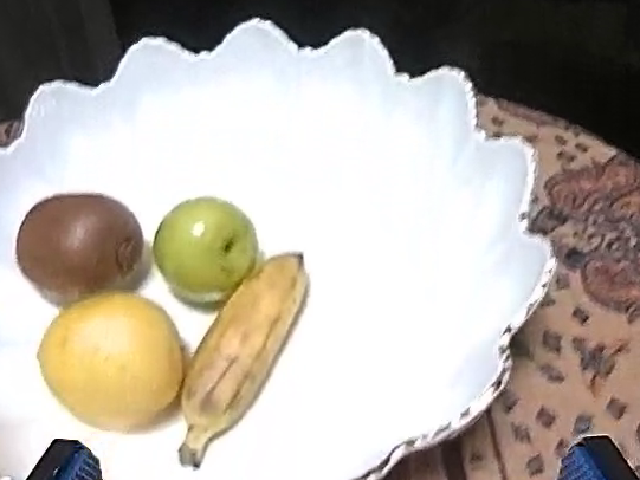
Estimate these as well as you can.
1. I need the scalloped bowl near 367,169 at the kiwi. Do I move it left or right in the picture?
left
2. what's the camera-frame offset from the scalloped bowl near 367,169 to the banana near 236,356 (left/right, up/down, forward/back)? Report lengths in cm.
left by 5.8, down by 8.6, back by 8.2
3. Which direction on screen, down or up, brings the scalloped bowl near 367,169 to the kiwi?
down
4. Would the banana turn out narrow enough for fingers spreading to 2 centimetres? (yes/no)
No.
